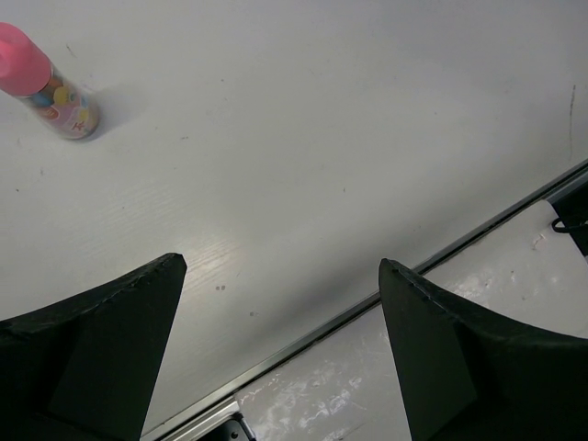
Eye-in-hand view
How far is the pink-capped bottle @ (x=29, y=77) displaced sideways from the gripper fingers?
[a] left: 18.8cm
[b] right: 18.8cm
a
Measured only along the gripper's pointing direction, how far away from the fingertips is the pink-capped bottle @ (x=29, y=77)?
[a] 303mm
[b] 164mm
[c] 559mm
b
